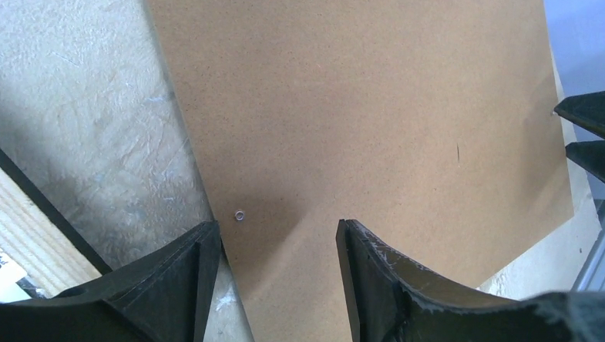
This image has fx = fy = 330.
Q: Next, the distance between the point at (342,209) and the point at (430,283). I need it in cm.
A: 10.9 centimetres
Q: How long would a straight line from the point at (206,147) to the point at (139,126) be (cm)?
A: 2.8 centimetres
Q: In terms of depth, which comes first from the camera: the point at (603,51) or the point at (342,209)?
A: the point at (342,209)
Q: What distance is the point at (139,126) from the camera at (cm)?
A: 13.4 centimetres
